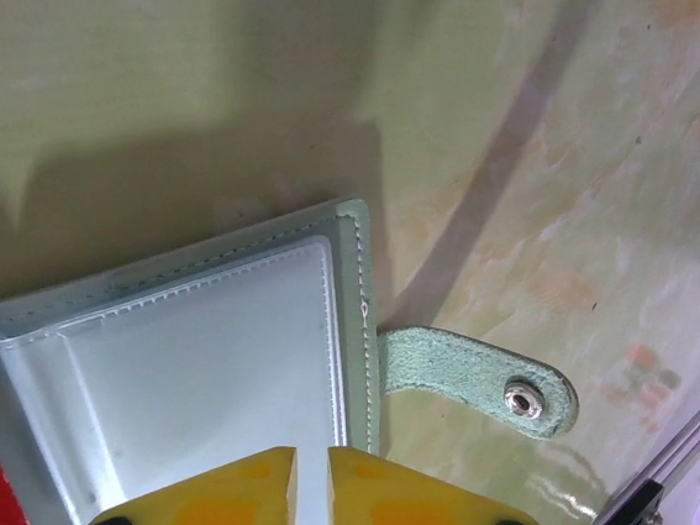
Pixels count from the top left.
Q1. If I'm looking through this camera, how far away is the snap strap?
A) 0.087 m
B) 0.127 m
A1. B

Q2. Before grasping the snap strap, should you move the gripper right?
A) Yes
B) No
A2. A

